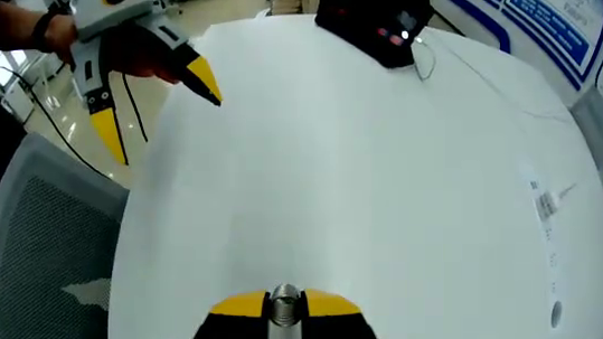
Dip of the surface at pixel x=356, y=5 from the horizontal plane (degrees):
55
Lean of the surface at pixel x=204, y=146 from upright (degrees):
90
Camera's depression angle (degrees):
58
